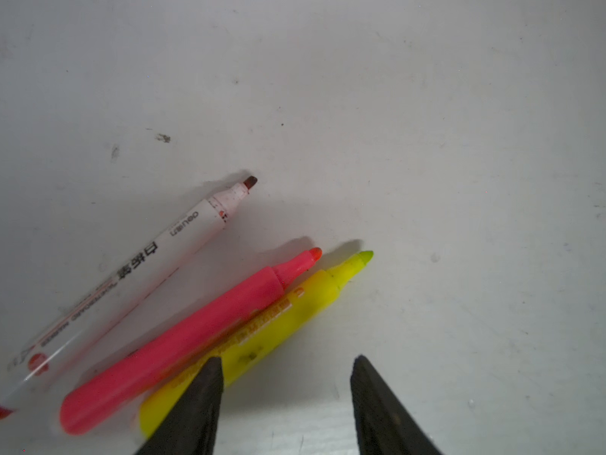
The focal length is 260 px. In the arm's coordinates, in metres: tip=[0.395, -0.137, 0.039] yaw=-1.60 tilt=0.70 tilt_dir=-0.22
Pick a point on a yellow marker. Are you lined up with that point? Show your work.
Yellow marker: pixel (270, 327)
Going straight down, the gripper lands at: (274, 350)
Gap right in the picture ≈ -0.003 m
Gap up in the picture ≈ 0.012 m
Picture right, in the arm's axes = (cos(yaw), sin(yaw)) = (cos(-1.60), sin(-1.60)) = (-0.029, -1.000)
Picture up, in the arm's axes = (-sin(yaw), cos(yaw)) = (1.000, -0.029)
Move = gap right · picture right + gap up · picture up = -0.003 · (-0.029, -1.000) + 0.012 · (1.000, -0.029) = (0.012, 0.003) m
New position = tip + move = (0.395, -0.137) + (0.012, 0.003) = (0.407, -0.134) m
Distance to move = √(0.012² + 0.003²) = 0.012 m
Lined up (within 0.02 m)? 0.012 < 0.02, so yes
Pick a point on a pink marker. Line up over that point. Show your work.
Pink marker: pixel (154, 362)
Going straight down, the gripper lands at: (274, 350)
Gap right in the picture ≈ -0.050 m
Gap up in the picture ≈ 0.001 m
Picture right, in the arm's axes = (cos(yaw), sin(yaw)) = (cos(-1.60), sin(-1.60)) = (-0.029, -1.000)
Picture up, in the arm's axes = (-sin(yaw), cos(yaw)) = (1.000, -0.029)
Move = gap right · picture right + gap up · picture up = -0.050 · (-0.029, -1.000) + 0.001 · (1.000, -0.029) = (0.002, 0.050) m
New position = tip + move = (0.395, -0.137) + (0.002, 0.050) = (0.397, -0.087) m
Distance to move = √(0.002² + 0.050²) = 0.050 m
Already lined up (within 0.02 m)? 0.050 ≥ 0.02, so no
